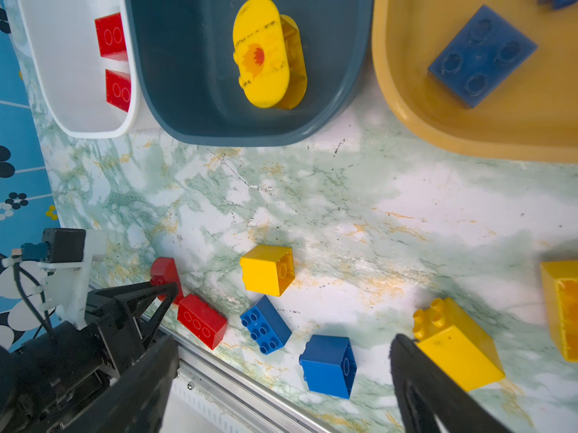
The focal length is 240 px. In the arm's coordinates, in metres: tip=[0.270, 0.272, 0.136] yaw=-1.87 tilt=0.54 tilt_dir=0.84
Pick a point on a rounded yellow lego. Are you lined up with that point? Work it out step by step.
Rounded yellow lego: pixel (268, 53)
Spot straight below the gripper: (350, 240)
Gap right in the image ≈ -0.053 m
Gap up in the image ≈ 0.127 m
Image right, in the arm's axes = (cos(yaw), sin(yaw)) = (cos(-1.87), sin(-1.87)) = (-0.295, -0.956)
Image up, in the arm's axes = (-sin(yaw), cos(yaw)) = (0.956, -0.295)
Move = gap right × image right + gap up × image up = -0.053 × (-0.295, -0.956) + 0.127 × (0.956, -0.295) = (0.137, 0.013) m
New position = tip + move = (0.270, 0.272) + (0.137, 0.013) = (0.407, 0.285) m
Distance to move = √(0.137² + 0.013²) = 0.138 m
Lined up (within 0.02 m)? 0.138 ≥ 0.02, so no
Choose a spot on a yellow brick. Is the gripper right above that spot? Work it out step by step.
Yellow brick: pixel (456, 343)
Spot straight below the gripper: (350, 240)
Gap right in the image ≈ 0.076 m
Gap up in the image ≈ -0.043 m
Image right, in the arm's axes = (cos(yaw), sin(yaw)) = (cos(-1.87), sin(-1.87)) = (-0.295, -0.956)
Image up, in the arm's axes = (-sin(yaw), cos(yaw)) = (0.956, -0.295)
Move = gap right × image right + gap up × image up = 0.076 × (-0.295, -0.956) + (-0.043) × (0.956, -0.295) = (-0.064, -0.060) m
New position = tip + move = (0.270, 0.272) + (-0.064, -0.060) = (0.206, 0.212) m
Distance to move = √((-0.064)² + (-0.060)²) = 0.088 m
Lined up (within 0.02 m)? 0.088 ≥ 0.02, so no
